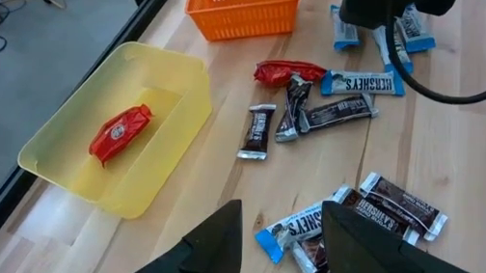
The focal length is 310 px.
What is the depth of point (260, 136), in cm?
34.3
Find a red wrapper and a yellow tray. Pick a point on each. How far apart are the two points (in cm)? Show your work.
Red wrapper: pixel (123, 126), depth ≈ 36.3 cm
Yellow tray: pixel (149, 75), depth ≈ 40.3 cm
Gap across the image ≈ 7.2 cm
Depth gap = 40.3 − 36.3 = 4.0 cm
Distance = √(gap across the image² + depth gap²) = √(7.2² + 4.0²) = 8.2 cm
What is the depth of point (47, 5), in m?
2.256
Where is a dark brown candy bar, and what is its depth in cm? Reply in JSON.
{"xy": [409, 209], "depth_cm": 27.8}
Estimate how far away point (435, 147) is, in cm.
31.7
